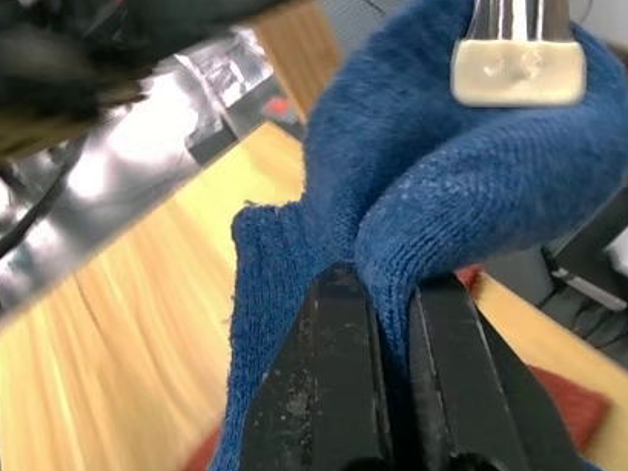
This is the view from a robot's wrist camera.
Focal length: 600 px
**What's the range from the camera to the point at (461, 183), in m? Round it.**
Close to 0.08 metres.

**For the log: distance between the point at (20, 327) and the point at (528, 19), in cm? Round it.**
That's roughly 49 centimetres.

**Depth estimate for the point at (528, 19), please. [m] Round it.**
0.10 metres or so.

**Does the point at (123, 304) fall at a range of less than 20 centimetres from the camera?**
nope

